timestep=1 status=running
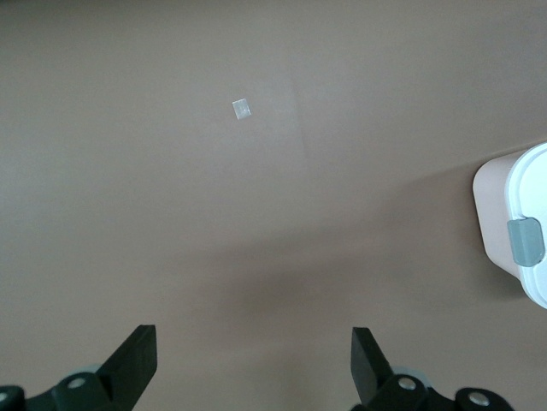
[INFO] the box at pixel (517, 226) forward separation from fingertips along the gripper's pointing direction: 273 millimetres.
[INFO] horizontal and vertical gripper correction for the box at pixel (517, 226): Right 329 millimetres, up 16 millimetres.
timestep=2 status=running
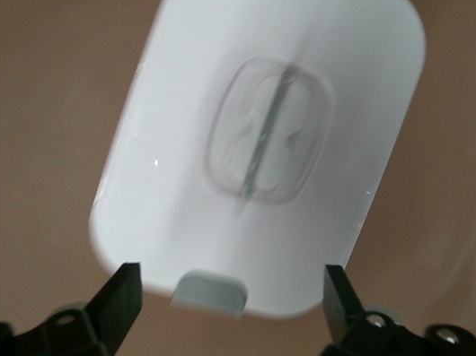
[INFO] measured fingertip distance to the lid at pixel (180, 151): 150 millimetres.
